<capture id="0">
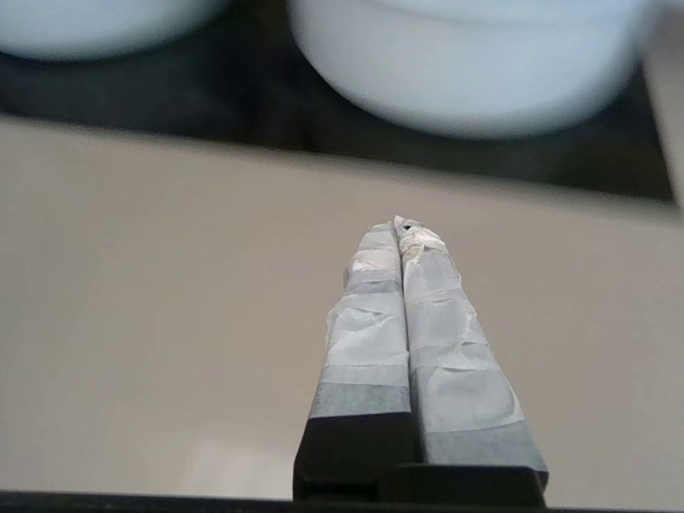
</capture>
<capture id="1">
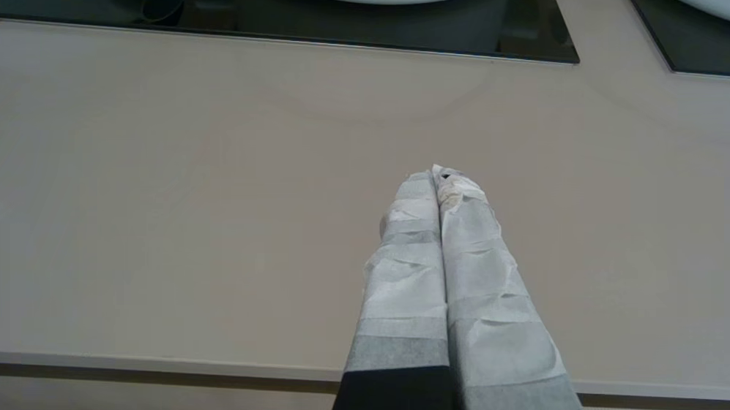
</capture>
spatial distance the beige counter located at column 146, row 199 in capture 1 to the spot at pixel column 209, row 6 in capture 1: 0.213 m
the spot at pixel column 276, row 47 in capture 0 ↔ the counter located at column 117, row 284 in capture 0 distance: 0.289 m
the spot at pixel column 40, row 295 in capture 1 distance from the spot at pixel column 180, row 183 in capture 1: 0.093 m
